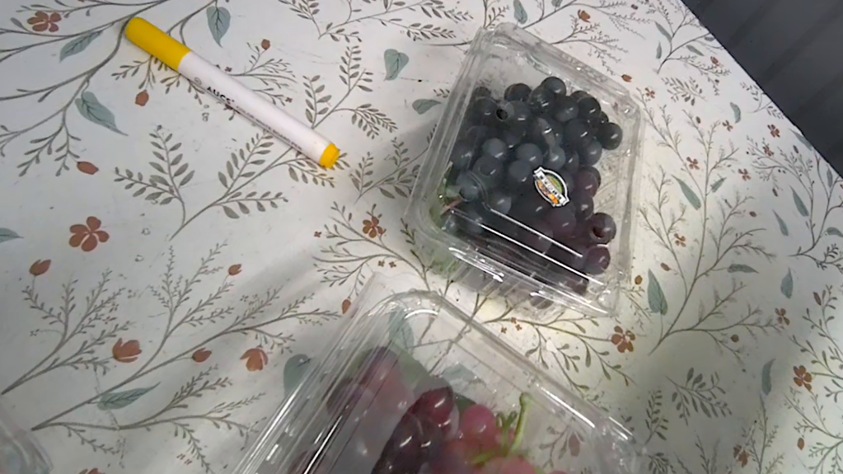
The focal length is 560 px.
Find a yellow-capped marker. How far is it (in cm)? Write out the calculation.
Pixel: (142, 30)
Opposite edges: (126, 24), (337, 161)
Size in the image = √((337 - 126)² + (161 - 24)²) = 252 px
Physical size ≈ 14.4 cm
Depth = focal length · physical size / size in the image = 560 · 14.4 / 252 = 32.0 cm
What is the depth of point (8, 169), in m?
0.275
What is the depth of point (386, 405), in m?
0.240
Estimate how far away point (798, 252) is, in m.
0.503
